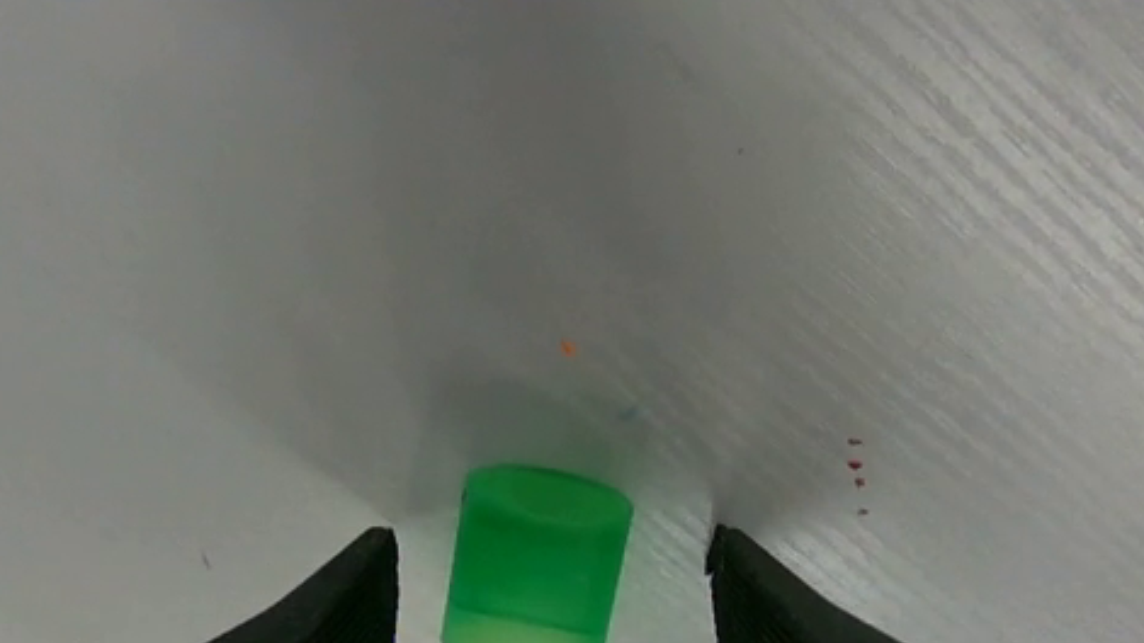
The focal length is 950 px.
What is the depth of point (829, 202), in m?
0.12
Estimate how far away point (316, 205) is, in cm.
13.4
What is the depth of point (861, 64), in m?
0.12
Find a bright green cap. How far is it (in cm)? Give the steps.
Position in the image: (537, 573)
Edge pixels: (452, 561), (617, 589)
Apparent size = √((617 - 452)² + (589 - 561)²) = 167 px
True size ≈ 2.6 cm
Depth = focal length · true size / apparent size = 950 · 2.6 / 167 = 14.8 cm
